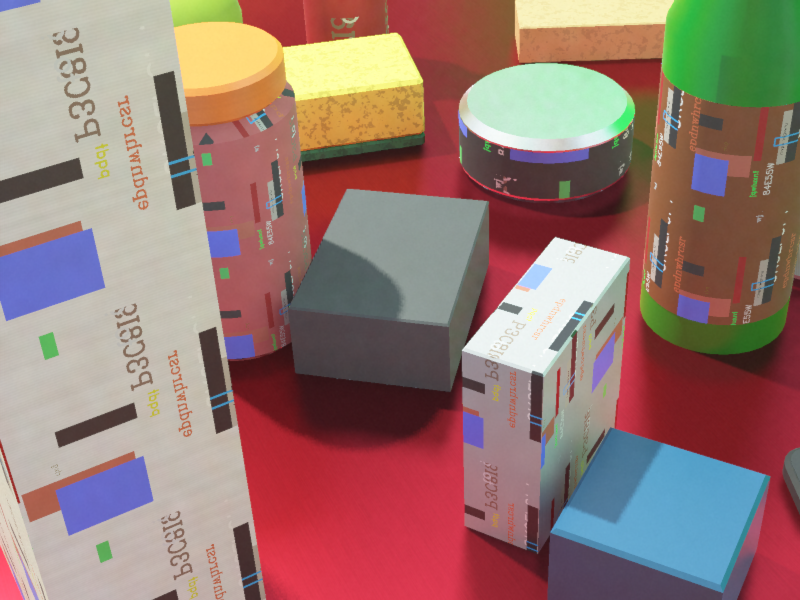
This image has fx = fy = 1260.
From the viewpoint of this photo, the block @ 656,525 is 385 millimeters away.
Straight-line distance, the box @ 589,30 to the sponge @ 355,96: 160 millimeters.
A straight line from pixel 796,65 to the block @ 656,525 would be 166 millimeters long.
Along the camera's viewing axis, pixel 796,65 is 431 millimeters out.
